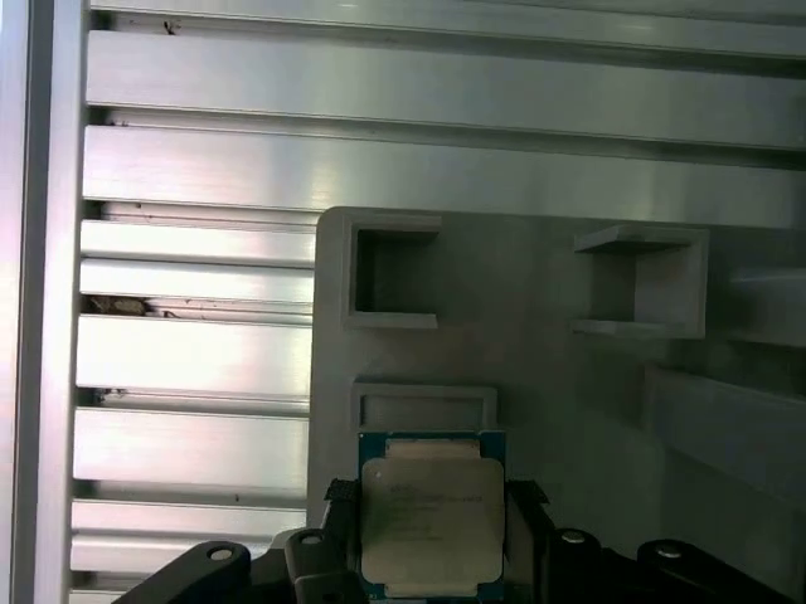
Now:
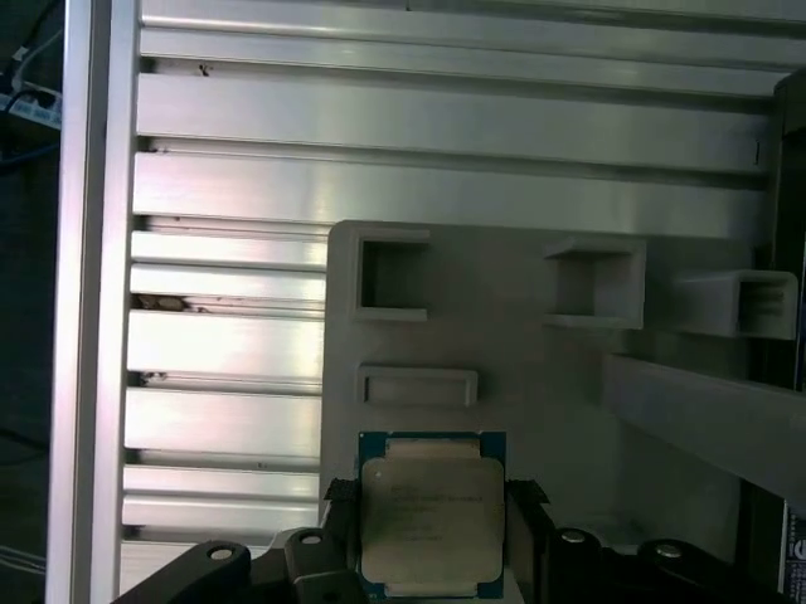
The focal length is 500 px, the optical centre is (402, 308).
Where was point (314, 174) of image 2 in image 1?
[299, 152]
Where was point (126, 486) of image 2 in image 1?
[75, 524]
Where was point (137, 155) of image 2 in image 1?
[88, 128]
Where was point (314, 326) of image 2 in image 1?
[300, 333]
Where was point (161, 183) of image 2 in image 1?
[118, 162]
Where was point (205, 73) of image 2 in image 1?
[171, 32]
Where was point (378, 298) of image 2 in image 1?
[376, 301]
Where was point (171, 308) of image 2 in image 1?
[131, 312]
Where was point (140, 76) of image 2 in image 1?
[91, 33]
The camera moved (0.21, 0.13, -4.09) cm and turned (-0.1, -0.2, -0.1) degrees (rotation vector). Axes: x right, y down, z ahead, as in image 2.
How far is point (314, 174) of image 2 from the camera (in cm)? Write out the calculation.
In image 1: (299, 152)
Lens distortion: small
Corrected for the turn = (299, 152) rotated by (0.1, 0.2, 0.1) degrees = (301, 151)
Shift in y = 151 - 174 = -23 px
Pixels from centre = 151 - 308 = -157 px
Depth = (focal length * move down - pixels from centre * move ahead) / shift = (500 * 0.13 - (-157) * (-4.09)) / (-23) = (65 - 642.13) / (-23) = -577.13 / (-23) = 25.1 cm
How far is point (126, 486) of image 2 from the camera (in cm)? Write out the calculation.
In image 1: (75, 524)
Lens distortion: small
Corrected for the turn = (75, 524) rotated by (0.1, 0.2, 0.1) degrees = (77, 522)
Shift in x = 77 - 126 = -49 px
Pixels from centre = 77 - 402 = -325 px
Depth = (focal length * move right - pixels from centre * move ahead) / shift = (500 * 0.21 - (-325) * (-4.09)) / (-49) = (105 - 1329.25) / (-49) = -1224.25 / (-49) = 25.0 cm
